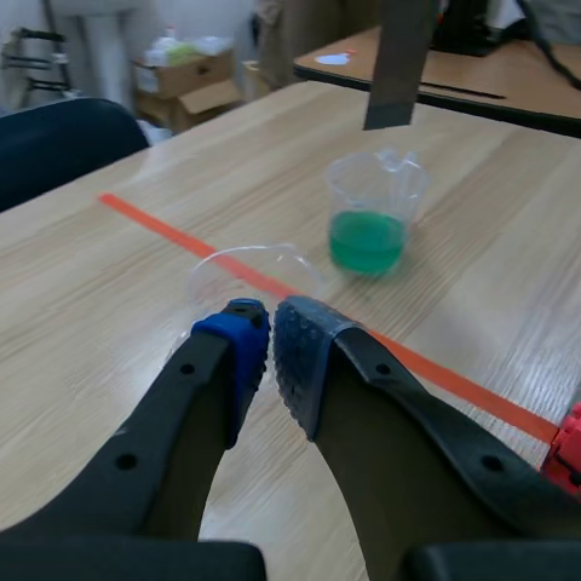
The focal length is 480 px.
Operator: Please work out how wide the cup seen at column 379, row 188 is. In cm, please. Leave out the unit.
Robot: 8
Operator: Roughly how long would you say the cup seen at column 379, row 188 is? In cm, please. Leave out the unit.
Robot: 12
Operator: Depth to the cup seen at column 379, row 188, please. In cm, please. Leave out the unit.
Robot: 48
